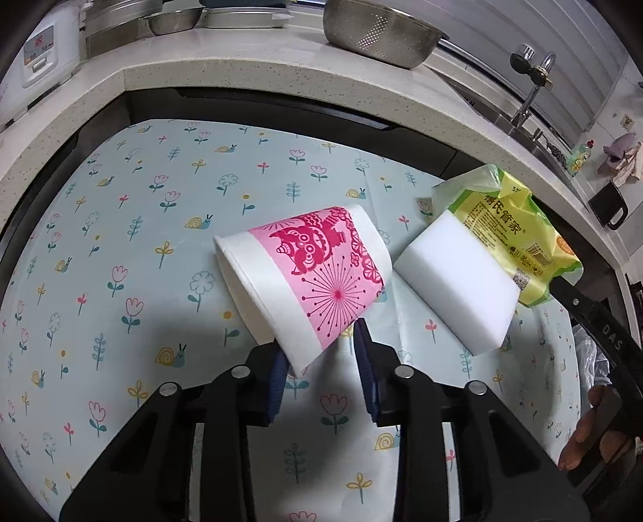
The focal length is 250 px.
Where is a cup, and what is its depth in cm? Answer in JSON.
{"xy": [302, 276], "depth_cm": 10.5}
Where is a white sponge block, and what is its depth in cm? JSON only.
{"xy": [447, 265], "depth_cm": 15.3}
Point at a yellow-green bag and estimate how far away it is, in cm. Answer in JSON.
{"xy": [496, 207], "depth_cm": 17.9}
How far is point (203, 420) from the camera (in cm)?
6.0
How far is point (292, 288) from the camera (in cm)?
10.1
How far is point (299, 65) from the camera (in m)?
0.214
